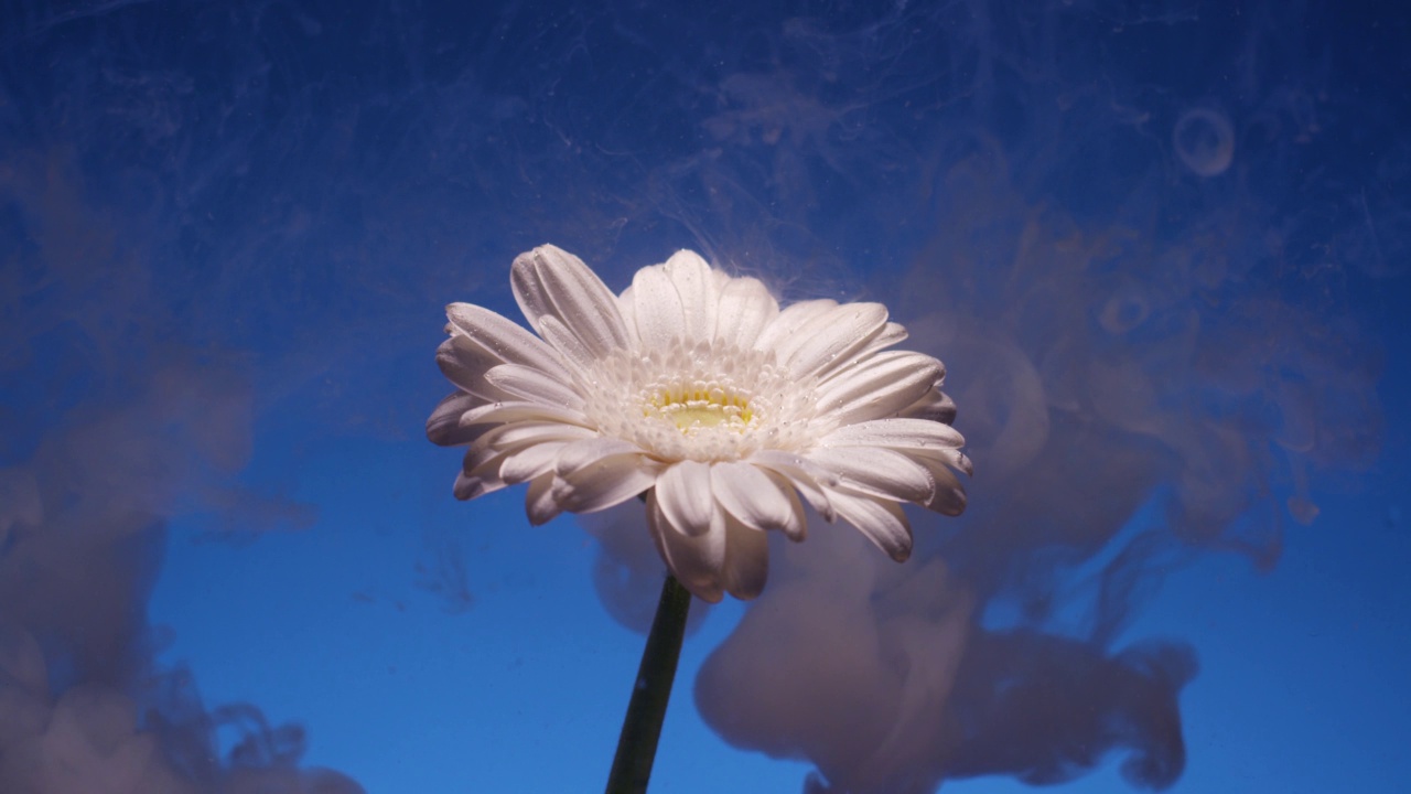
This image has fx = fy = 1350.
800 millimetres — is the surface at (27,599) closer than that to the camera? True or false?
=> True
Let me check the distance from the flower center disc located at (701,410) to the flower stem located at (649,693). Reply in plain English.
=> Straight-line distance, the flower center disc located at (701,410) to the flower stem located at (649,693): 58 millimetres.
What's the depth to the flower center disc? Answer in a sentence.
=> The camera sees the flower center disc at a depth of 264 millimetres.
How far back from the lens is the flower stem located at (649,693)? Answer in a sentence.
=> The depth of the flower stem located at (649,693) is 233 millimetres.
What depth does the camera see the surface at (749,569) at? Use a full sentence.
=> The distance from the camera to the surface at (749,569) comes out to 217 millimetres.
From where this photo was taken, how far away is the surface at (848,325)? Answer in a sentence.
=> The distance between the lens and the surface at (848,325) is 265 millimetres.
